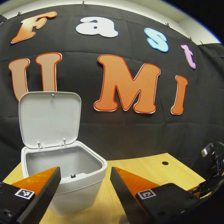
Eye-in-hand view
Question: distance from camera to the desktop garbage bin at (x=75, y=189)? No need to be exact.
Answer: 18 cm

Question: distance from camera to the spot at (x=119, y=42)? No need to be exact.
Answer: 49 cm

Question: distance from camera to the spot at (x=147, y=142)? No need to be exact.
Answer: 72 cm

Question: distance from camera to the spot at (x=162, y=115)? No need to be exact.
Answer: 69 cm

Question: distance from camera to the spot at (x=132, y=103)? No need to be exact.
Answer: 58 cm

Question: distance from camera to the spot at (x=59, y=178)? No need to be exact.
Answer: 11 cm

